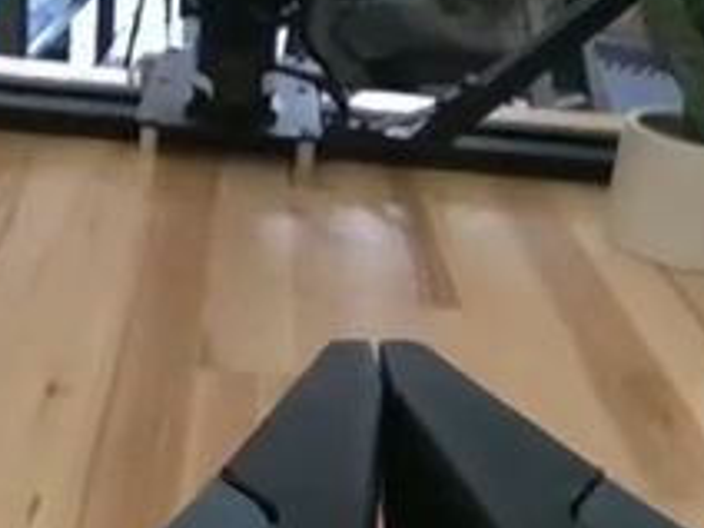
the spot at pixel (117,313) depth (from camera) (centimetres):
52.5
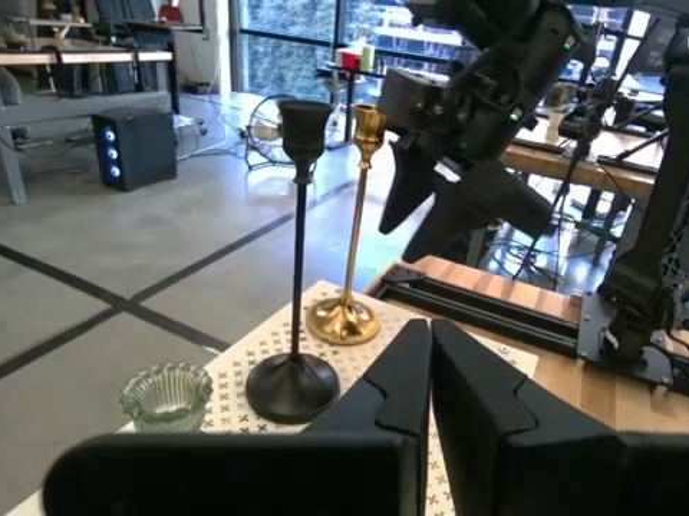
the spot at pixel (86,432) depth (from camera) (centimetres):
154.4
